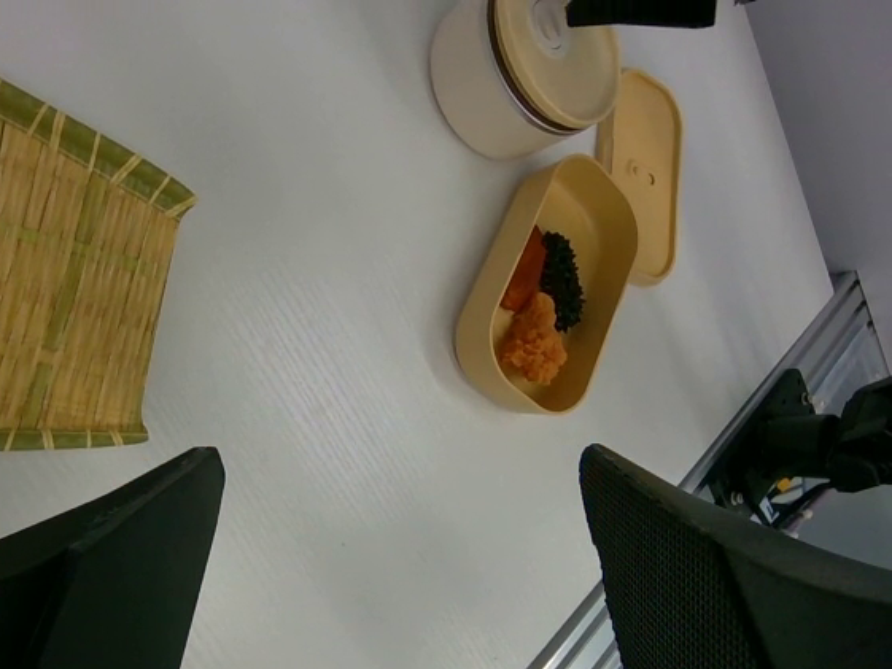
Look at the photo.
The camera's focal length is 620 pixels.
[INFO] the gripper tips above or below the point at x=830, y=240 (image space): below
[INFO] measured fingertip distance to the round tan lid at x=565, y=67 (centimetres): 35.0
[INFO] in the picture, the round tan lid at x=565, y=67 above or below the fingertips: above
